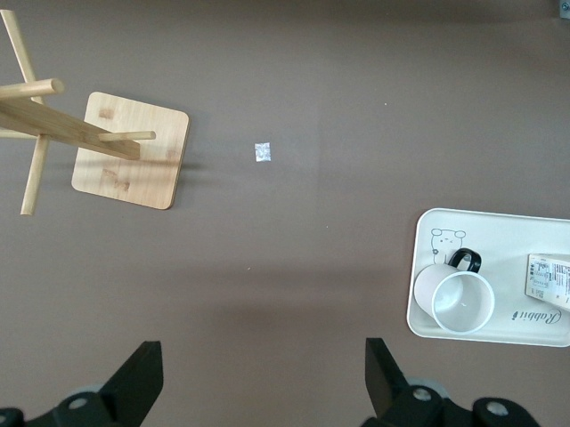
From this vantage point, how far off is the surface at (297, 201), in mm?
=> 572 mm
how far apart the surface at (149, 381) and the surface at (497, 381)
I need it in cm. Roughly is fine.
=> 67 cm
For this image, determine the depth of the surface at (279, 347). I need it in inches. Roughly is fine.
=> 23 in
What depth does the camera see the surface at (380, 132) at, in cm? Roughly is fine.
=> 57 cm
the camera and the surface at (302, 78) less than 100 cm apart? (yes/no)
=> yes
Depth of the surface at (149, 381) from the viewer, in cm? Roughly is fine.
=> 14 cm
